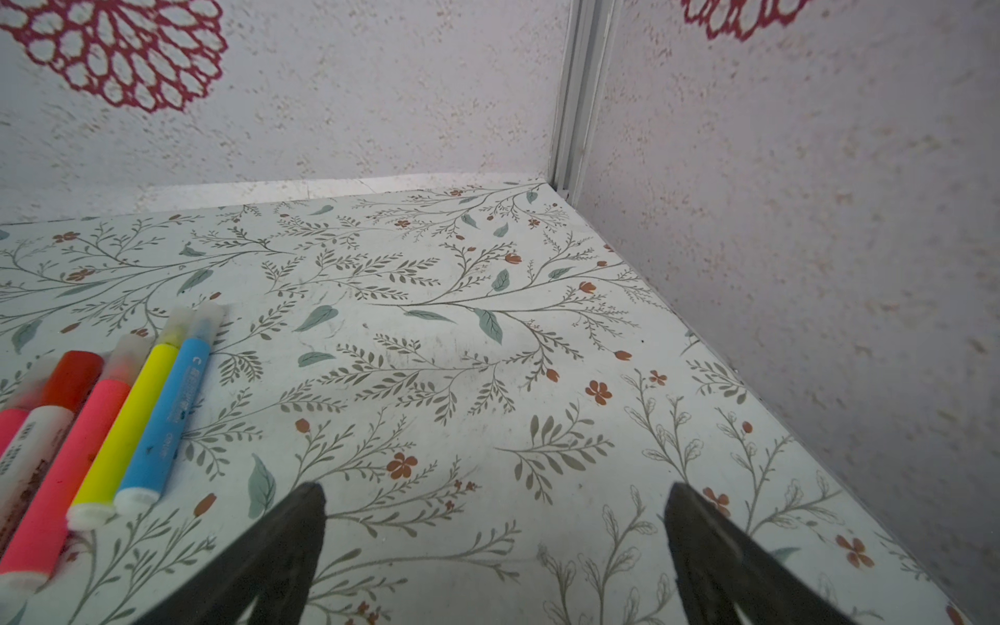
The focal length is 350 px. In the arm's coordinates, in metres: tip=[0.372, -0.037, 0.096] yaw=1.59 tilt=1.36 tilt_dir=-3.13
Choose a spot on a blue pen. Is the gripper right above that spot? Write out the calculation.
Blue pen: at (162, 417)
Spot straight below the gripper: (487, 599)
Error right in the picture ≈ -0.174 m
Error up in the picture ≈ 0.067 m
Picture right, in the arm's axes = (cos(yaw), sin(yaw)) = (cos(1.59), sin(1.59)) = (-0.019, 1.000)
Picture up, in the arm's axes = (-sin(yaw), cos(yaw)) = (-1.000, -0.019)
Move = error right · picture right + error up · picture up = -0.174 · (-0.019, 1.000) + 0.067 · (-1.000, -0.019) = (-0.064, -0.175) m
Goal = tip + move = (0.372, -0.037) + (-0.064, -0.175) = (0.308, -0.212) m
Distance to move = √((-0.064)² + (-0.175)²) = 0.186 m
Lined up (within 0.02 m)? 0.186 ≥ 0.02, so no
